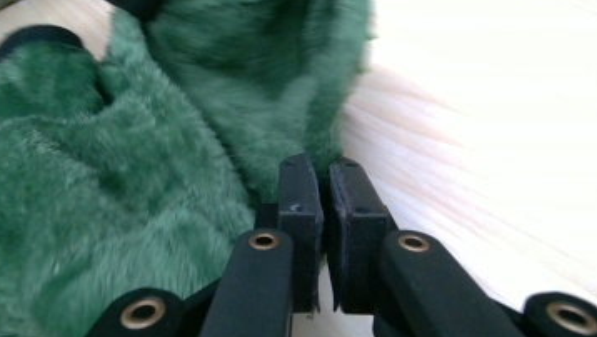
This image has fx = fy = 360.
Can you tell me whether the point at (260, 247) or the point at (577, 115) is closer to the camera? The point at (260, 247)
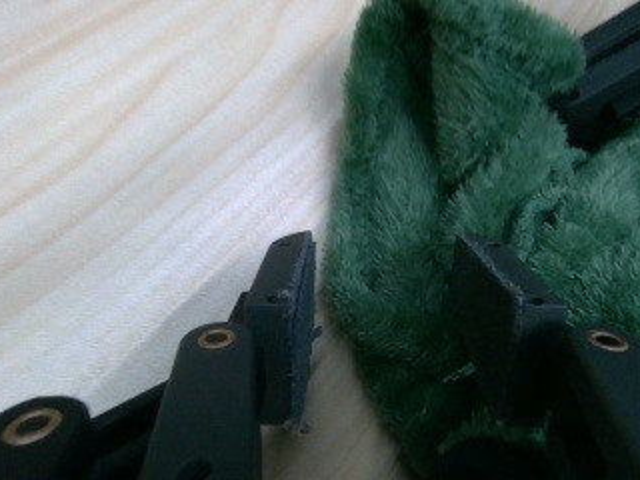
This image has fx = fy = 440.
Can you tell me whether the point at (359, 449) or the point at (627, 365) is closer to the camera? The point at (627, 365)
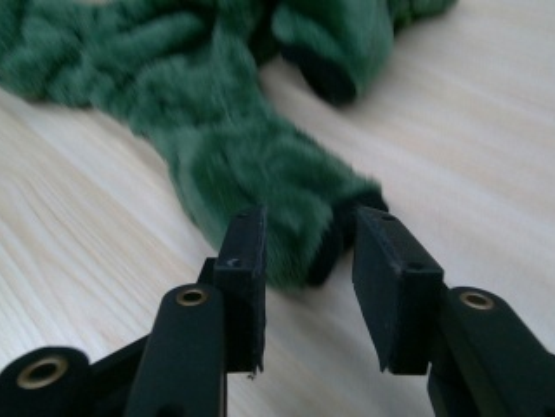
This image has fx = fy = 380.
Can you tell me whether the point at (512, 21) or the point at (425, 150) is closer to the camera? The point at (425, 150)
